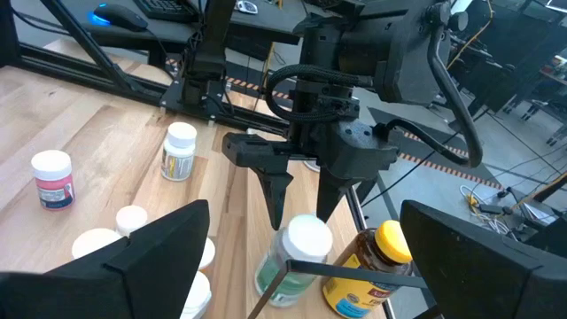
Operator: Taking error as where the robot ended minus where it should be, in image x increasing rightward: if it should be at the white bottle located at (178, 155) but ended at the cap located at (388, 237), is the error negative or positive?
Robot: positive
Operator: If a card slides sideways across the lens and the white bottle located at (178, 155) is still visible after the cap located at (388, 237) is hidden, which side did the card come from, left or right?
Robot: right
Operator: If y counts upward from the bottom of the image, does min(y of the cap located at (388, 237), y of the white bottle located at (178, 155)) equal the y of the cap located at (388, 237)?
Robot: yes
